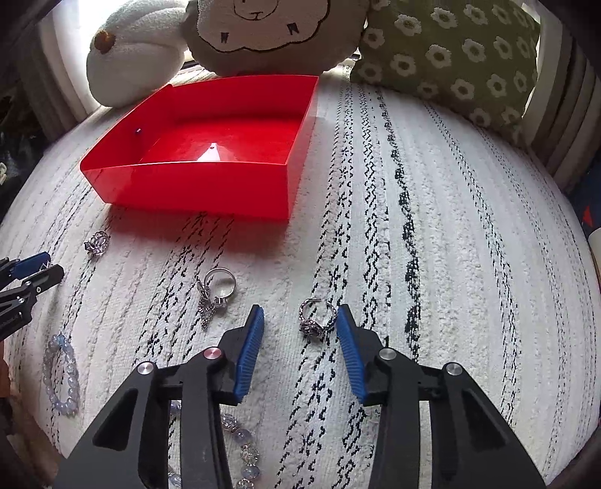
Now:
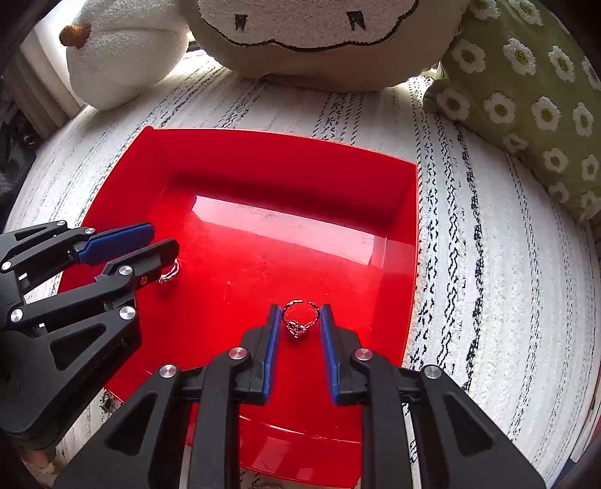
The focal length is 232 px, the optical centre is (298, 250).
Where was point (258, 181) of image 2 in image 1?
[233, 110]
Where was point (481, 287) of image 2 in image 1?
[395, 147]
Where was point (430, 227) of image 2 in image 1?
[346, 122]
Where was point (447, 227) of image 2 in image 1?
[359, 122]
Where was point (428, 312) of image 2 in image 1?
[348, 153]
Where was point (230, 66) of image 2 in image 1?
[215, 69]
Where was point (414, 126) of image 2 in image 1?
[340, 88]
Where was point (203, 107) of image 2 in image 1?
hidden
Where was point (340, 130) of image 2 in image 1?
hidden
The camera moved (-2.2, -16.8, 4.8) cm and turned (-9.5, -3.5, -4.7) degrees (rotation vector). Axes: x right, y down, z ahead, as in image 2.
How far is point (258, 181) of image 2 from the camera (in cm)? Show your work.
Same point in image 1: (233, 110)
Lens distortion: too large to triangulate
Depth by eye ≈ 17.0 cm
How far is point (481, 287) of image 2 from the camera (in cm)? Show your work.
Same point in image 1: (395, 147)
Lens distortion: too large to triangulate
Depth by eye ≈ 14.5 cm
